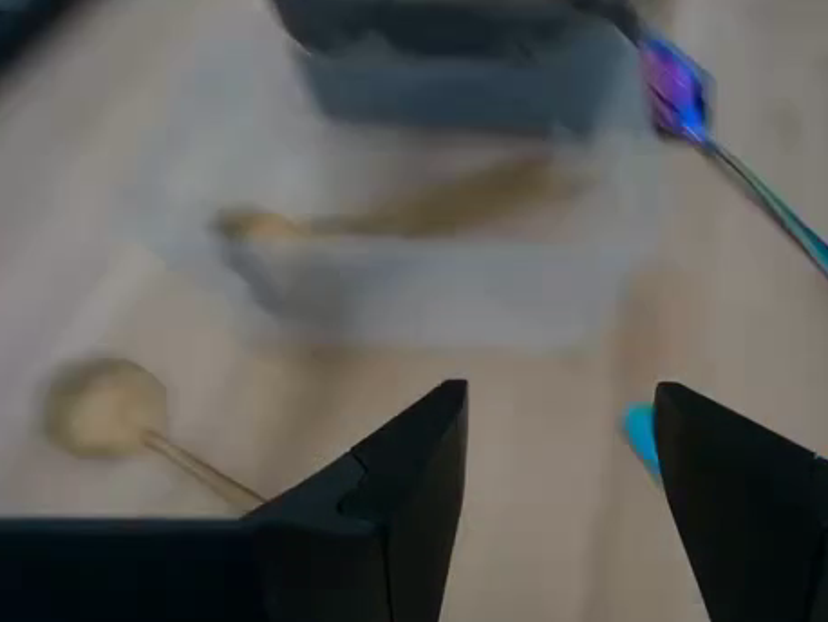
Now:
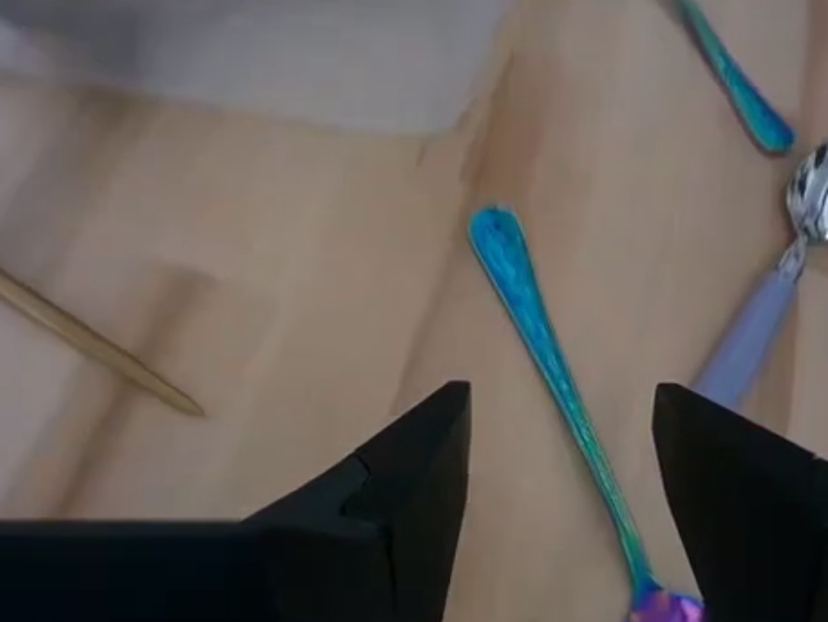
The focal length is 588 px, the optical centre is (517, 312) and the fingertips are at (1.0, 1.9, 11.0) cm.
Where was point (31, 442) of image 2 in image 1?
out of view
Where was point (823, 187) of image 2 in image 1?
out of view
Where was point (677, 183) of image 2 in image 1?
[791, 358]
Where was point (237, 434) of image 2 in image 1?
out of view
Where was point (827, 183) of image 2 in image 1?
out of view
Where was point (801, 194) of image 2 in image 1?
out of view
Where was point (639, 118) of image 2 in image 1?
[745, 302]
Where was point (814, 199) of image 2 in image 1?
out of view
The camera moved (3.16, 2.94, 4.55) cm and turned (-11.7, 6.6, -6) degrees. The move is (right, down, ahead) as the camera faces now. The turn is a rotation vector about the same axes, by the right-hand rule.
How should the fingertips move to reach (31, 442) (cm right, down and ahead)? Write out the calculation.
Same point in image 1: out of view, so can't triangulate
Estimated depth ≈ 16.3 cm
Right of the camera ≈ -13.7 cm
Down from the camera ≈ 3.6 cm
Offset = (right, down, depth) − fingertips = (-13.7, 3.6, 16.3) − (1.0, 1.9, 11.0) = (-14.7, 1.7, 5.3) cm
Between the fingers? no
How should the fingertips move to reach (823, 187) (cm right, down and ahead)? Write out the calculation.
Same point in image 1: out of view, so can't triangulate
Estimated depth ≈ 24.0 cm
Right of the camera = (x − centre x) × depth / focal length = (823 − 517) × 24.0 / 588 = 12.5 cm
Down from the camera = (y − centre y) × depth / focal length = (187 − 312) × 24.0 / 588 = -5.1 cm
Offset = (right, down, depth) − fingertips = (12.5, -5.1, 24.0) − (1.0, 1.9, 11.0) = (11.5, -7.0, 13.0) cm
Between the fingers? no
